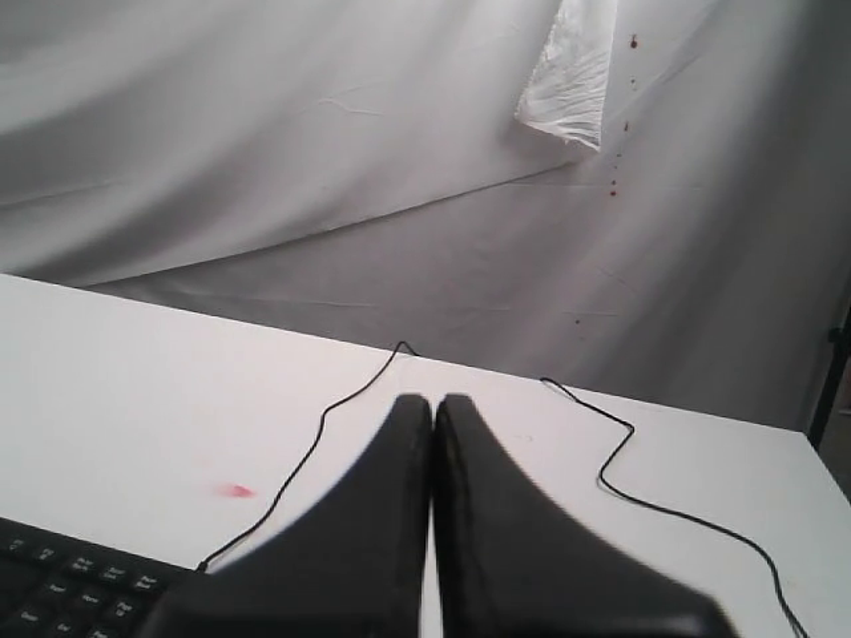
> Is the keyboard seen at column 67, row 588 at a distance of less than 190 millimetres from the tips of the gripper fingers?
no
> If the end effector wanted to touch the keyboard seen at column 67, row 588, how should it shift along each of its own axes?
left by 185 millimetres; down by 190 millimetres; forward by 168 millimetres
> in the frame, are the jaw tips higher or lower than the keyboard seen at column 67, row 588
higher
